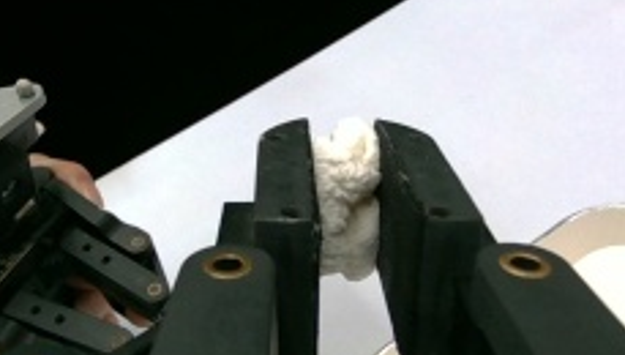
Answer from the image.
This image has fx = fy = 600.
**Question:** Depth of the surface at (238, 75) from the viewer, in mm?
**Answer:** 1217 millimetres.

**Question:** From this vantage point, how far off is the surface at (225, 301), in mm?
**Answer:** 65 millimetres.

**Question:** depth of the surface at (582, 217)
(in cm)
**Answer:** 25.3 centimetres.

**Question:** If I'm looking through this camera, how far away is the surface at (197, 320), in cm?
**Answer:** 6.2 centimetres.

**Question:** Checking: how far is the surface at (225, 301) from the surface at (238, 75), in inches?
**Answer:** 46.6 inches.

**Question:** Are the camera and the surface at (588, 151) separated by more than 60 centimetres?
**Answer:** No.

